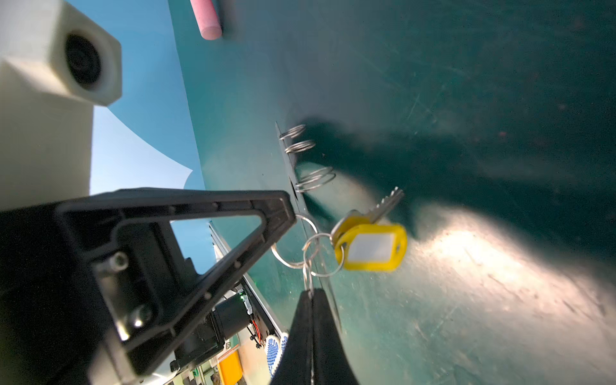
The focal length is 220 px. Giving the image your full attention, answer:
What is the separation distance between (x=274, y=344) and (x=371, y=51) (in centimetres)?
41.5

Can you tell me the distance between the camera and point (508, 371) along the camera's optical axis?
0.098 metres

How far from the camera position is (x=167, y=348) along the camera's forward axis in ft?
0.331

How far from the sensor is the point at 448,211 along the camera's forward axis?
0.104 metres

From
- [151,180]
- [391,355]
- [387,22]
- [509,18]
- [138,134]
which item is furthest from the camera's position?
[151,180]

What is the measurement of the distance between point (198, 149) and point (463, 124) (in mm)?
584

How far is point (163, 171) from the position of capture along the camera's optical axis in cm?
56.8

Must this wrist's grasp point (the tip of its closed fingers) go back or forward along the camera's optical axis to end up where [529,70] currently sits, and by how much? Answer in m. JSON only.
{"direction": "back", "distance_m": 0.021}

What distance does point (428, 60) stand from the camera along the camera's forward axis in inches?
3.80

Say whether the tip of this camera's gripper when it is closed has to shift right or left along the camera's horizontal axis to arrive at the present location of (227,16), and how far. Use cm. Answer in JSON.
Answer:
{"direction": "left", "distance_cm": 9.4}

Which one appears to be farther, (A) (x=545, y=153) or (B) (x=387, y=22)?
(B) (x=387, y=22)

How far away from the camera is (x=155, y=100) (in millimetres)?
521

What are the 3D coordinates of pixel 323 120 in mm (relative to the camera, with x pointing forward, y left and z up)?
(160, -10, 38)

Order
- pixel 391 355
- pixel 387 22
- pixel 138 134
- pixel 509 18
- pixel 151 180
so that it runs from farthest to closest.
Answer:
1. pixel 151 180
2. pixel 138 134
3. pixel 391 355
4. pixel 387 22
5. pixel 509 18

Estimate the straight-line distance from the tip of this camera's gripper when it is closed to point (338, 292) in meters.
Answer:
0.111

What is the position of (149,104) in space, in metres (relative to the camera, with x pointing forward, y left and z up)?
(0.516, 0.385, 0.159)

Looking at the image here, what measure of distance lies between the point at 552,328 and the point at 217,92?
0.391 meters

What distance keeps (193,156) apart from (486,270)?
2.109 ft

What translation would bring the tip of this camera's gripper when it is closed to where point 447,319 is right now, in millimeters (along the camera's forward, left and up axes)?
(22, -75, -22)

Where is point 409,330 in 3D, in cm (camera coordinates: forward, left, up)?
(13.9, -6.4, -9.3)

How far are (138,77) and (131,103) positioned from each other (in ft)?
0.190

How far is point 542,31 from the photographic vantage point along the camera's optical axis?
0.069m

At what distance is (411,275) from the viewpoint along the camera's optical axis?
0.128 meters

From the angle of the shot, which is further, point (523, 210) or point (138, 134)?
point (138, 134)

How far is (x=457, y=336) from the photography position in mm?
114

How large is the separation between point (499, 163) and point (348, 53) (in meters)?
0.093

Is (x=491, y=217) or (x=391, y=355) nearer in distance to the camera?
(x=491, y=217)
